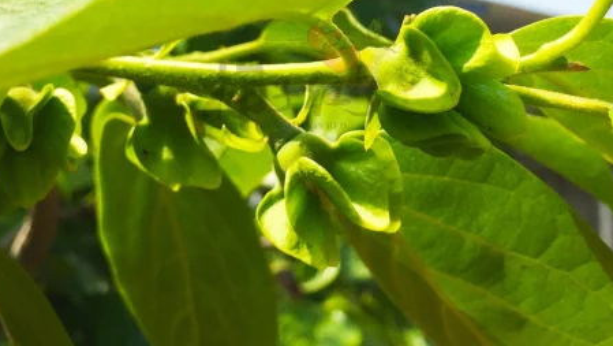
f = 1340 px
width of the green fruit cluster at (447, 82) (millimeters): 24
